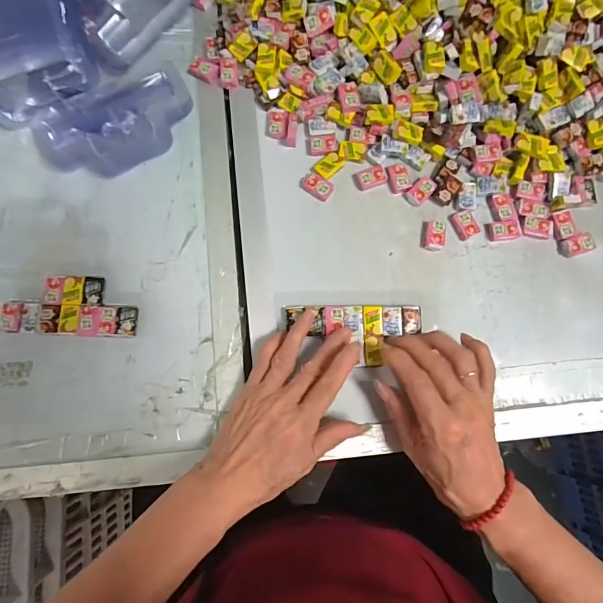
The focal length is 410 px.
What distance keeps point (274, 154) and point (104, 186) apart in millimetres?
164

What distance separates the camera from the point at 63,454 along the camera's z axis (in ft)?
1.125

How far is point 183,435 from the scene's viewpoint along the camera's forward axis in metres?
0.342

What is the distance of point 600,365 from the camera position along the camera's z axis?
353mm

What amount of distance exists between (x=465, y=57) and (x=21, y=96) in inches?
15.92

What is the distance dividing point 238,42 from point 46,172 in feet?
0.724

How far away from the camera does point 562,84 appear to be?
1.209 ft

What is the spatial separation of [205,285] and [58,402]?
0.527ft

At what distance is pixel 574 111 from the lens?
37.3 centimetres

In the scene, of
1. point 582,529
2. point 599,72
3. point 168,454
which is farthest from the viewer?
point 582,529

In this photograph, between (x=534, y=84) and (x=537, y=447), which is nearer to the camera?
(x=534, y=84)

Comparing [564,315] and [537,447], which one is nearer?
[564,315]

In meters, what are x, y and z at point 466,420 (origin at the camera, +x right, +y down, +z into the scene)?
(0.116, 0.084, 0.286)

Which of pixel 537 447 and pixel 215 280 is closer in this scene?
pixel 215 280

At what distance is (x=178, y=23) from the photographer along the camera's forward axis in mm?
418

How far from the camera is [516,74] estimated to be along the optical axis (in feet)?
1.198

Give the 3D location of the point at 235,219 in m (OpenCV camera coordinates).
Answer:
(-0.062, -0.077, 0.378)

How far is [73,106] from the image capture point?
1.282 ft

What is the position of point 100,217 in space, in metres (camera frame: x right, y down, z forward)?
(-0.187, -0.078, 0.377)

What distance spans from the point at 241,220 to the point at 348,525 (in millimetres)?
288

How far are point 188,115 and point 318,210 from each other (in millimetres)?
163

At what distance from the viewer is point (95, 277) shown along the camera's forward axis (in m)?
0.363

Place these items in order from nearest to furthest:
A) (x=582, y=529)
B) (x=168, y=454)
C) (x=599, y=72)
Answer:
1. (x=168, y=454)
2. (x=599, y=72)
3. (x=582, y=529)
